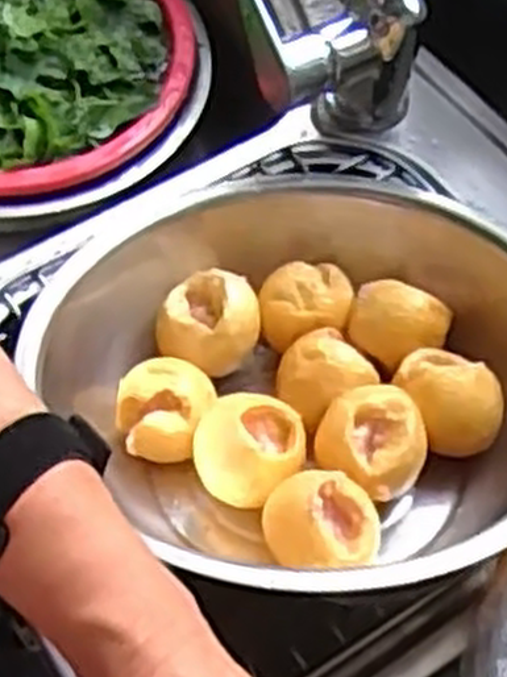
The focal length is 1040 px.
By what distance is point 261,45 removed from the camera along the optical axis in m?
0.74

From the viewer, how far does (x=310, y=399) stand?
632 millimetres

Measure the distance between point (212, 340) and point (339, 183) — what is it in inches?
5.62

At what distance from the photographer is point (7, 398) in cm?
35.4

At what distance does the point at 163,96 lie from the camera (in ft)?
2.78

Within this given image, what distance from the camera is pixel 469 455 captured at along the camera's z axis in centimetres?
62.9

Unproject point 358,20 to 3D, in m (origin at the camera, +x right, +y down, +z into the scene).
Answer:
(0.068, -0.207, 0.674)

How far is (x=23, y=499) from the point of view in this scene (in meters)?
0.34

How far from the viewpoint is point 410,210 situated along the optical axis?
2.267 feet

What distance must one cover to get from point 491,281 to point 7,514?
0.43 m

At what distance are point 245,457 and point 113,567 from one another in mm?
243

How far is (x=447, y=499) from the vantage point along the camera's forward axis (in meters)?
0.64

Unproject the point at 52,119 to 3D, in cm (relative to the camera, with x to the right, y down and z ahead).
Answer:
(-16.2, -17.6, 81.4)

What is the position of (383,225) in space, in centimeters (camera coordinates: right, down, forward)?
(8.5, -7.5, 70.0)

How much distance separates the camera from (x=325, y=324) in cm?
66.4

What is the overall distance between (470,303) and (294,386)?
143mm

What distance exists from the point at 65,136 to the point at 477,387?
0.39 meters
